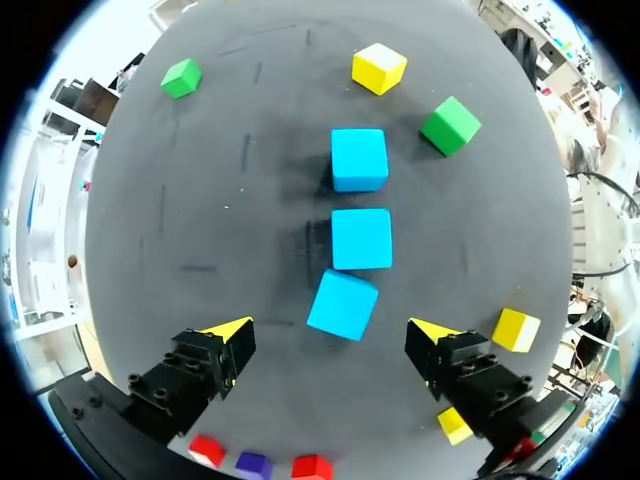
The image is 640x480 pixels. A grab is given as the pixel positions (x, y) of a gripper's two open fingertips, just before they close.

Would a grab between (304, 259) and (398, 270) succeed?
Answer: Yes

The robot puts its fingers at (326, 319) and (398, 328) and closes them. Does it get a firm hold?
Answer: No

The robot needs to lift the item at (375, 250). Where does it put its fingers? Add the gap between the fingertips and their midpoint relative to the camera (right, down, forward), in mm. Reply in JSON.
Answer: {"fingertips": [[307, 260], [394, 279]], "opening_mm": 55, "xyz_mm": [13, 16, 126]}

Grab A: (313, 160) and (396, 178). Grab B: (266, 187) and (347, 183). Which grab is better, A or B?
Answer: A

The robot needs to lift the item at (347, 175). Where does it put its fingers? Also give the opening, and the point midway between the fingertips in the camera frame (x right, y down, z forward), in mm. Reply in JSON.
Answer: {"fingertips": [[314, 167], [394, 167]], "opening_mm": 52, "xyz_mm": [17, -50, 128]}

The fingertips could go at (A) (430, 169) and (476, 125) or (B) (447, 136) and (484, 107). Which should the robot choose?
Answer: A

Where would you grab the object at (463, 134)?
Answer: [[420, 109], [469, 157]]

